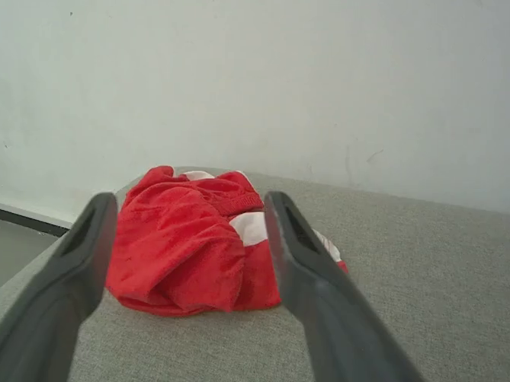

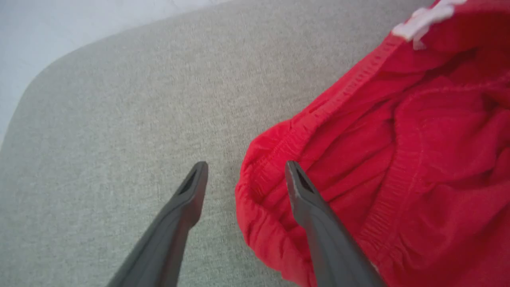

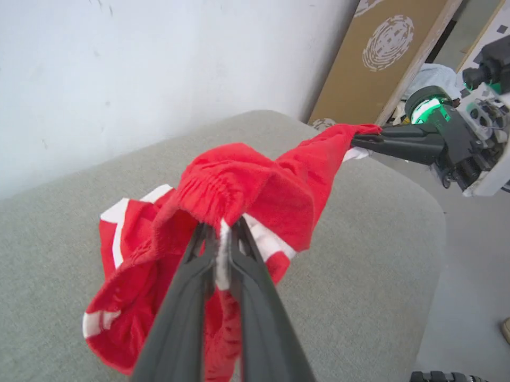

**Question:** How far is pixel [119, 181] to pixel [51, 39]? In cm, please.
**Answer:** Just about 22.9 cm.

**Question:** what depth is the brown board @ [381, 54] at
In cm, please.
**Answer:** Around 90.1 cm.

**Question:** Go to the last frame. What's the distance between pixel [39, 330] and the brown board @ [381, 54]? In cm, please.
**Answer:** Approximately 110.7 cm.

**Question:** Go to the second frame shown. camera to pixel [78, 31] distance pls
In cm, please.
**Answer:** 34.3 cm, roughly.

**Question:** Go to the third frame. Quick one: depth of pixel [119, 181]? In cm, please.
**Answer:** Approximately 36.4 cm.

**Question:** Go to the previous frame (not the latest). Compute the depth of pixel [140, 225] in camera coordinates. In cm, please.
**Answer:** Its depth is about 16.2 cm.

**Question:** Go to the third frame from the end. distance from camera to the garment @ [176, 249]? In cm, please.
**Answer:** The camera is 28.7 cm from the garment @ [176, 249].

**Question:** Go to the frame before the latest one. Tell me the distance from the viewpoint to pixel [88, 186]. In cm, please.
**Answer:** 19.2 cm or so.

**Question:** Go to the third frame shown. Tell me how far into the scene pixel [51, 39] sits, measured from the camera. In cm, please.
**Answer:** The camera is 33.4 cm from pixel [51, 39].

